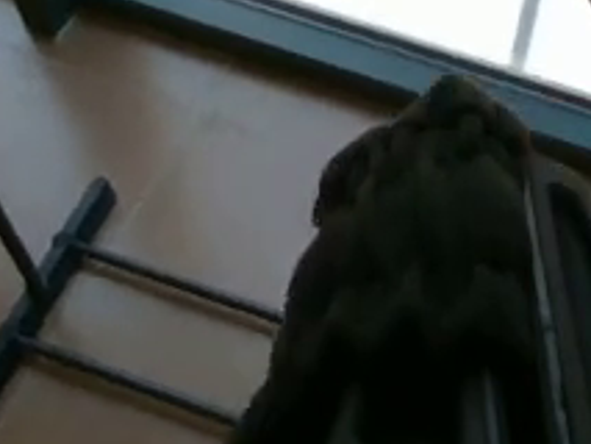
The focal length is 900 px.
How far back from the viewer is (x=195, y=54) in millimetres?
1715

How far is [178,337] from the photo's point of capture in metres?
1.436

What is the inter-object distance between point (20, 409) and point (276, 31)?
76.8cm

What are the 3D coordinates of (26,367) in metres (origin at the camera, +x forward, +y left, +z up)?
(1.432, 0.399, -0.220)

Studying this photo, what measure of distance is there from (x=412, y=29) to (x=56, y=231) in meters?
0.710

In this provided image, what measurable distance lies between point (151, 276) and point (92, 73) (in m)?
0.445

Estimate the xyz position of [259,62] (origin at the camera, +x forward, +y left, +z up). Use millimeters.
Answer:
(1693, 61, 294)

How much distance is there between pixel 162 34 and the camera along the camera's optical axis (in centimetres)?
174.4

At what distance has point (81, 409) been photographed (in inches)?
54.80

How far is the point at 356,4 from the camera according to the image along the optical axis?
5.478 feet

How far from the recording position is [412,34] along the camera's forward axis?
1.648 meters

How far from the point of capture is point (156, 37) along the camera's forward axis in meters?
1.741

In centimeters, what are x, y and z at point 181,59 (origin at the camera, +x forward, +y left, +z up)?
(170.9, 20.3, 29.9)

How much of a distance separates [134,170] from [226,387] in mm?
428

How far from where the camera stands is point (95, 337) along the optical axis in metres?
1.449

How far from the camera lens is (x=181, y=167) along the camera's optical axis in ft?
5.220
